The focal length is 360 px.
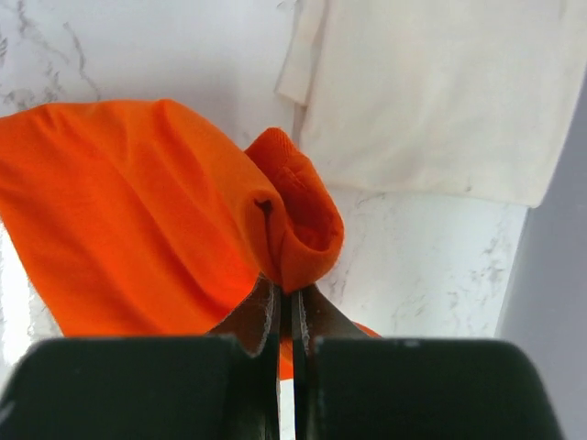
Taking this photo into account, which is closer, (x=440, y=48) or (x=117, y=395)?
(x=117, y=395)

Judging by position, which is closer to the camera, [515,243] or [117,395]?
[117,395]

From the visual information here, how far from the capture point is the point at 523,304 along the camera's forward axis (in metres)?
0.398

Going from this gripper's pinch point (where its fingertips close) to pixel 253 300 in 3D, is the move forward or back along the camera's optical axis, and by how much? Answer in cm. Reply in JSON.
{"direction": "back", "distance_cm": 4.7}

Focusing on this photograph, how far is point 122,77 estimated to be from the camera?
22.5 centimetres

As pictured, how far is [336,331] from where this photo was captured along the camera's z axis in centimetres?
7.9

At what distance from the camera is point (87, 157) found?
20.8cm

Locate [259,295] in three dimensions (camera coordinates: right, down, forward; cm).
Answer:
(-1.0, 2.2, 10.6)

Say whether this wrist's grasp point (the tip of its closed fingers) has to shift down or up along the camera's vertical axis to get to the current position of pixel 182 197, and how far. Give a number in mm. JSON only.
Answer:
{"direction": "up", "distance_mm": 33}

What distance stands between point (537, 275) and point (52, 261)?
1.509 ft

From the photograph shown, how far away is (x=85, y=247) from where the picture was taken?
217mm

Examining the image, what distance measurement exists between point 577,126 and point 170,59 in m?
0.419

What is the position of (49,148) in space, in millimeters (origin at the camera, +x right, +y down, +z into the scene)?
(-140, -42, 205)

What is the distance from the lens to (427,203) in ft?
1.057

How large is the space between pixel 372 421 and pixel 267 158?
120 mm

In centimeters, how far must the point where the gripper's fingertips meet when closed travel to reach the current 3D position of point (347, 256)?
16.6

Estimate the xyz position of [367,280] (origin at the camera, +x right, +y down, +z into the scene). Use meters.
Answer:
(0.067, 0.053, 0.320)

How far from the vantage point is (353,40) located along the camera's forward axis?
0.254 meters

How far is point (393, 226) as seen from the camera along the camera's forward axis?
0.316 m

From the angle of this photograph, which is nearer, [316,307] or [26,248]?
[316,307]

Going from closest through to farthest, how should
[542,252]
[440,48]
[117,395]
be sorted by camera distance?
[117,395] < [440,48] < [542,252]

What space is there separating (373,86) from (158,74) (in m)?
0.153

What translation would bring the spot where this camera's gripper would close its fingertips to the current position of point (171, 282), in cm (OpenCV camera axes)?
(-7.0, 1.6, 6.4)

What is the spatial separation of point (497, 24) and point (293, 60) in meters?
0.180

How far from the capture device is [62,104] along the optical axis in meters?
0.206

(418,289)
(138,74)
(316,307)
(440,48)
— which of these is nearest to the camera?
(316,307)

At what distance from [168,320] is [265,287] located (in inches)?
5.22
